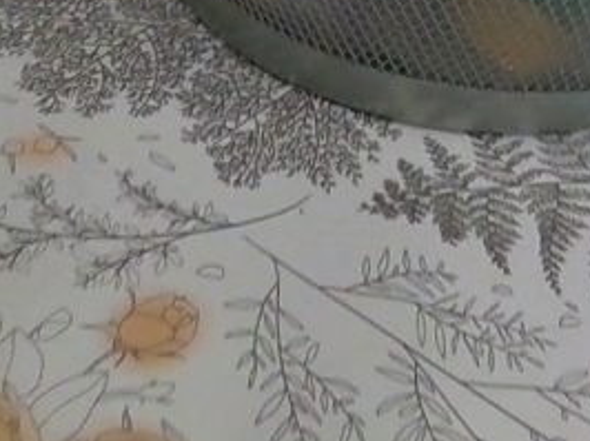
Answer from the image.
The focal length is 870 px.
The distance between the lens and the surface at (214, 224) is 22.4 centimeters.
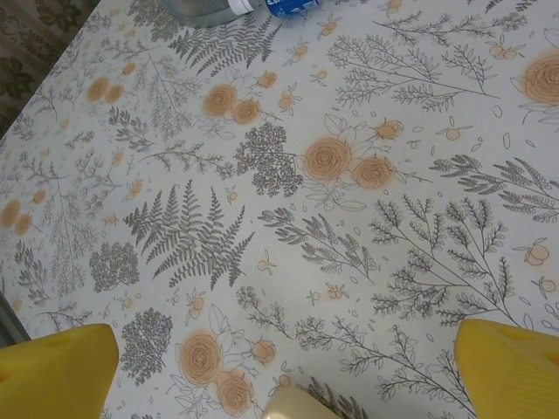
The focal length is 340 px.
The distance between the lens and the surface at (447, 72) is 27.1 centimeters.
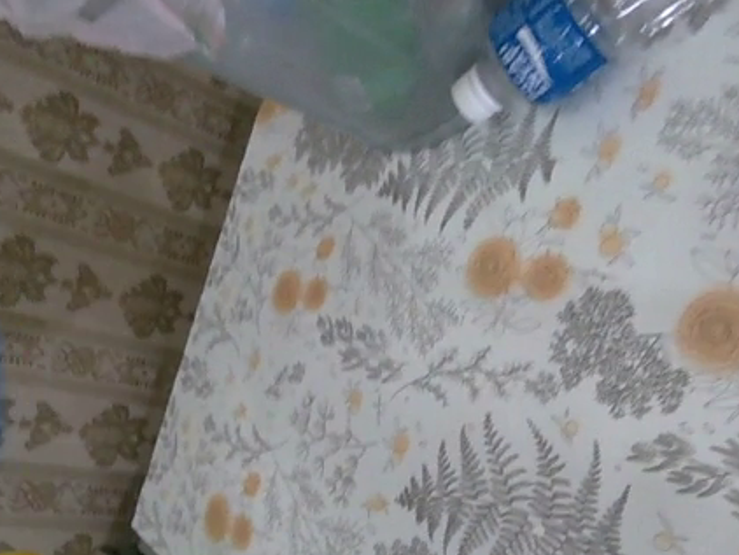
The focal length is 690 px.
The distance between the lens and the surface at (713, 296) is 32.7 centimeters.
